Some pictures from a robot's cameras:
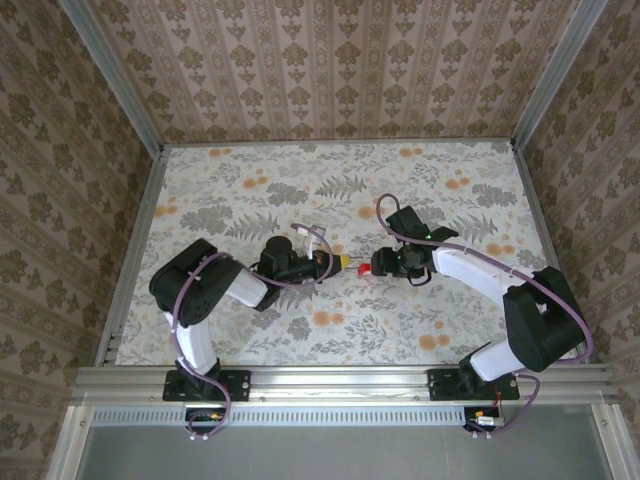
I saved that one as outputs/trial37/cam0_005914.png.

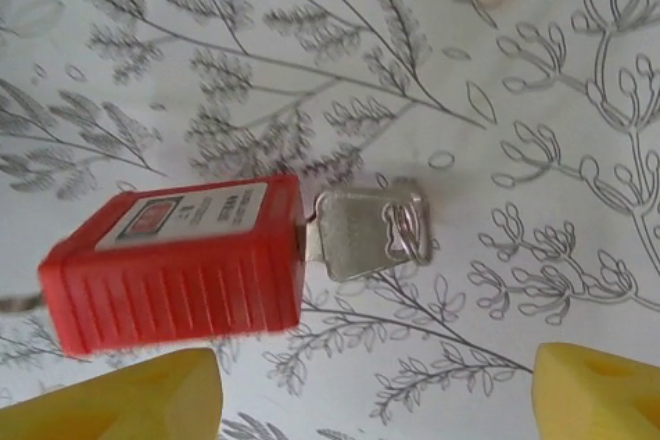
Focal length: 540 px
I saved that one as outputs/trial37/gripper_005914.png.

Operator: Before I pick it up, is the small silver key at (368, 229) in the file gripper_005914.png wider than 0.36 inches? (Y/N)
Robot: Y.
